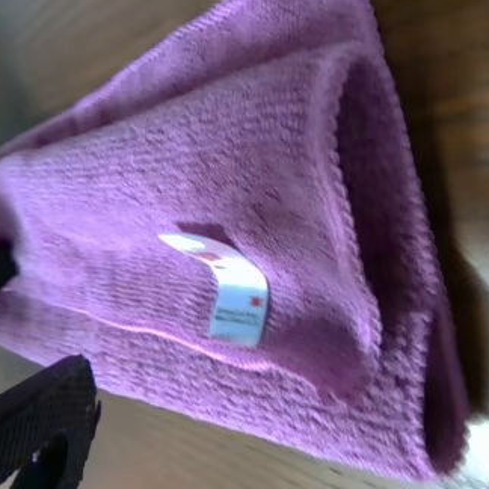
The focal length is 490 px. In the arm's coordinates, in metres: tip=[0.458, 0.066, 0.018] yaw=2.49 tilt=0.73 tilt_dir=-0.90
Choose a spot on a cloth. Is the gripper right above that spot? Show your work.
Cloth: at (234, 144)
Where the gripper would land: (336, 368)
Gap right in the picture ≈ -0.027 m
Gap up in the picture ≈ 0.045 m
Picture right, in the arm's axes = (cos(yaw), sin(yaw)) = (cos(2.49), sin(2.49)) = (-0.795, 0.606)
Picture up, in the arm's axes = (-sin(yaw), cos(yaw)) = (-0.606, -0.795)
Move = gap right × picture right + gap up × picture up = -0.027 × (-0.795, 0.606) + 0.045 × (-0.606, -0.795) = (-0.006, -0.052) m
Goal = tip + move = (0.458, 0.066) + (-0.006, -0.052) = (0.452, 0.014) m
Distance to move = √((-0.006)² + (-0.052)²) = 0.052 m
Lined up (within 0.02 m)? 0.052 ≥ 0.02, so no
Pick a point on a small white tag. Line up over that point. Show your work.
Small white tag: at (237, 320)
Where the gripper would land: (336, 368)
Gap right in the picture ≈ -0.033 m
Gap up in the picture ≈ -0.001 m
Picture right, in the arm's axes = (cos(yaw), sin(yaw)) = (cos(2.49), sin(2.49)) = (-0.795, 0.606)
Picture up, in the arm's axes = (-sin(yaw), cos(yaw)) = (-0.606, -0.795)
Move = gap right × picture right + gap up × picture up = -0.033 × (-0.795, 0.606) + (-0.001) × (-0.606, -0.795) = (0.027, -0.019) m
Goal = tip + move = (0.458, 0.066) + (0.027, -0.019) = (0.485, 0.047) m
Distance to move = √(0.027² + (-0.019)²) = 0.033 m
Lined up already (within 0.02 m)? 0.033 ≥ 0.02, so no
